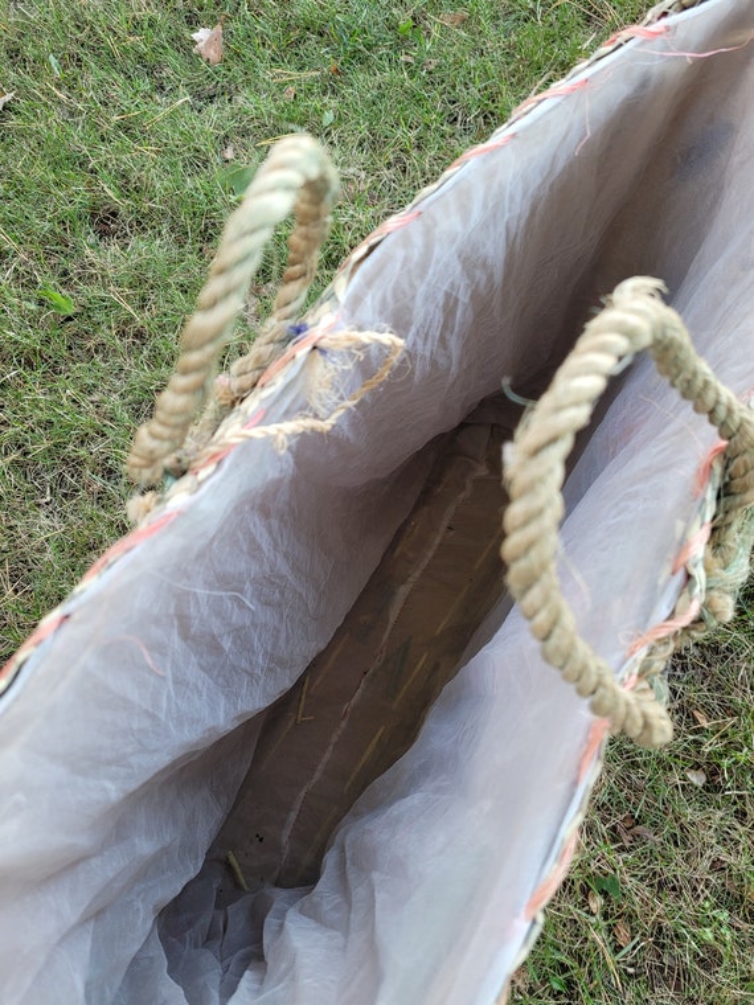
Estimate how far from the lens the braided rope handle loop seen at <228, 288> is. 46.3 cm
